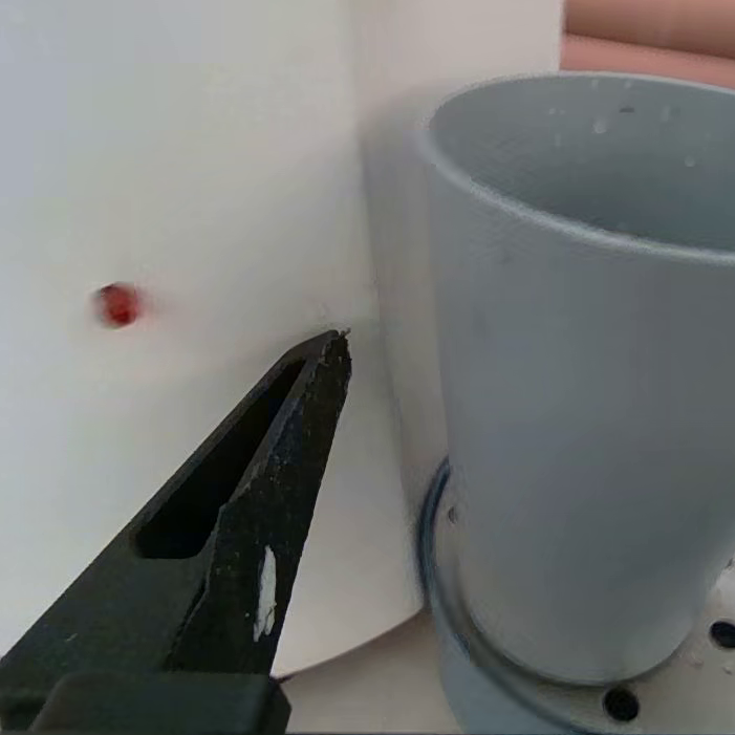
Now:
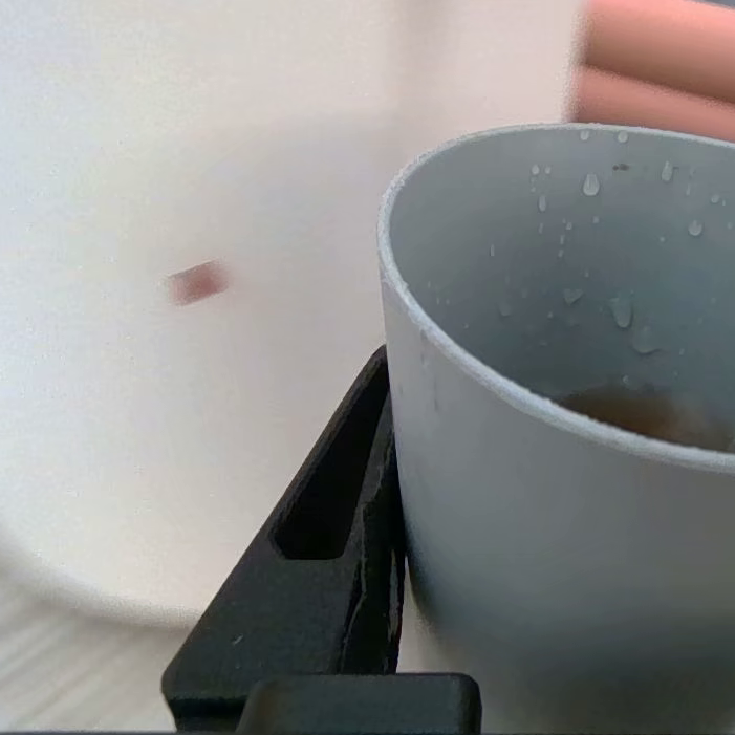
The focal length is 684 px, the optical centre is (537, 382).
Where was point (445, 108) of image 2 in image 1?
[412, 45]
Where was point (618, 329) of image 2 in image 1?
hidden
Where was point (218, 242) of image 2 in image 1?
[144, 243]
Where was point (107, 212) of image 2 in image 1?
out of view
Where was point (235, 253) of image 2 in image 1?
[167, 255]
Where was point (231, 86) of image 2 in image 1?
[127, 32]
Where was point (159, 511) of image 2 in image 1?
hidden
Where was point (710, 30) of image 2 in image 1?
out of view
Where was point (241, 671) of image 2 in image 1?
on the gripper
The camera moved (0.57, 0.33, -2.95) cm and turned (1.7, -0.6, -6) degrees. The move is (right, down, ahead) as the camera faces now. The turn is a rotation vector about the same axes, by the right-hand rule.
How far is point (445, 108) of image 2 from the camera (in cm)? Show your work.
In image 1: (412, 45)
Lens distortion: small
Without the rotation = (412, 45) rotated by (-1.7, 0.6, 6) degrees = (455, 60)
Parallax in y = 60 - 108 = -48 px
Pixels from centre = 60 - 382 = -322 px
Depth = (focal length · move down - pixels from centre · move ahead) / parallax = (684 · 0.33 - (-322) · (-2.95)) / (-48) = (225.72 - 949.9) / (-48) = -724.18 / (-48) = 15.1 cm
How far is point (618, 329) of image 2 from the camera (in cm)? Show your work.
In image 1: hidden, so can't triangulate
Estimated depth ≈ 13.2 cm
